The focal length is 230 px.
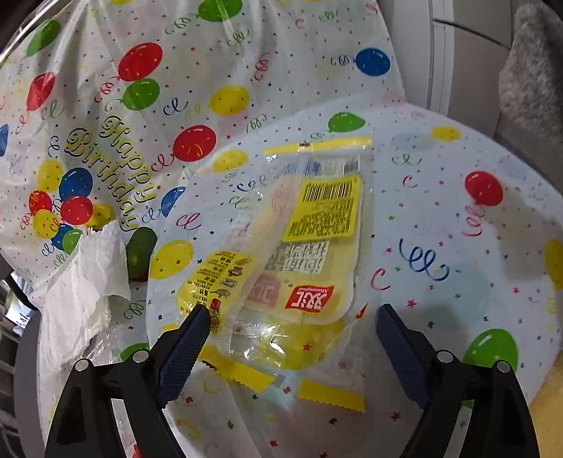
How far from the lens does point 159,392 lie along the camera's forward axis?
54 mm

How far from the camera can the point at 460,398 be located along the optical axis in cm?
4.0

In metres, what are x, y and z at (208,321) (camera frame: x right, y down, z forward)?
(-0.037, 0.046, 0.106)

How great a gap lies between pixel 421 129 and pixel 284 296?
252 millimetres

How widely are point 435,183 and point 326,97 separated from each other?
184 millimetres

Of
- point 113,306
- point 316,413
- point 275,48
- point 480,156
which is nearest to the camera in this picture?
point 316,413

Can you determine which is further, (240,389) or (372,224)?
(372,224)

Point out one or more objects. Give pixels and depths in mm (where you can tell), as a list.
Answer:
- crumpled white tissue (89, 279)
- balloon-print plastic sheet (461, 222): 138 mm

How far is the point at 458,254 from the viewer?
124mm

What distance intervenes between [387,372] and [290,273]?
7.9cm

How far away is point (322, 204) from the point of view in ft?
0.57

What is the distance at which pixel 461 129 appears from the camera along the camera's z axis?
0.683 feet

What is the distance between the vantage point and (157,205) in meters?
0.26

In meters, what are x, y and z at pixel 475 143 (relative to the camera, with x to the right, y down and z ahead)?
(0.221, -0.104, 0.186)

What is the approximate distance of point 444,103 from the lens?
356 mm

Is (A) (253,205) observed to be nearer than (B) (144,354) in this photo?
No

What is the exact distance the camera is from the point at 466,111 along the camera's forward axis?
38.7 cm

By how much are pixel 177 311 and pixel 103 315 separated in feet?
0.22
